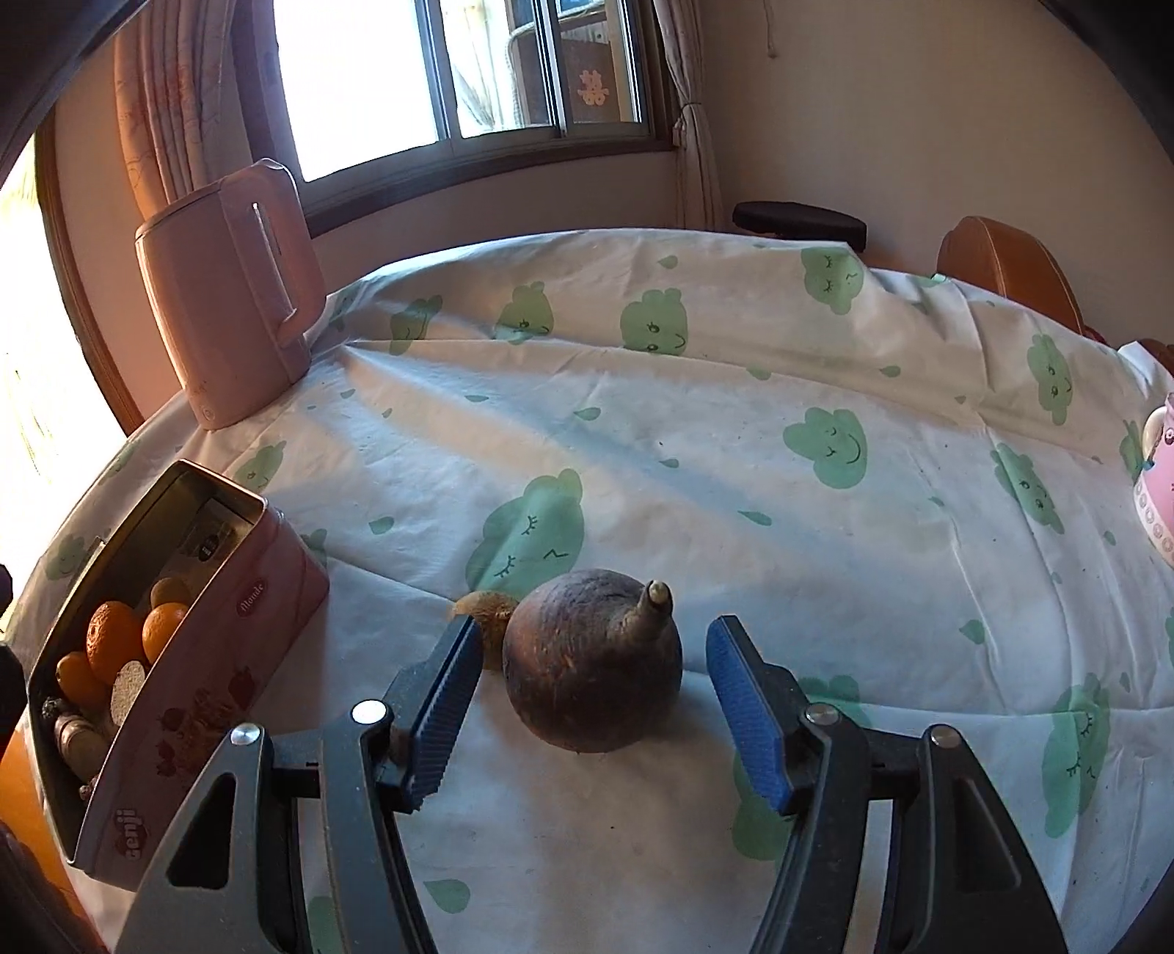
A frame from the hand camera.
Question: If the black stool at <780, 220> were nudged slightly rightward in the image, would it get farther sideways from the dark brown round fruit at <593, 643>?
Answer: yes

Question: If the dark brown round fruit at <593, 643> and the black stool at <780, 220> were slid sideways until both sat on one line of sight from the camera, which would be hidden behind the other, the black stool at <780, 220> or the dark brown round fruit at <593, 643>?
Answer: the black stool

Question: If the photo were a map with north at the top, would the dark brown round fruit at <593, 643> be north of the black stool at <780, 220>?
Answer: no

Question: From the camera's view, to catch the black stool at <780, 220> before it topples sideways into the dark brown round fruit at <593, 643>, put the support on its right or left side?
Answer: left

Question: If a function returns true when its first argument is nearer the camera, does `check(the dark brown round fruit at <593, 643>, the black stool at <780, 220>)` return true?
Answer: yes

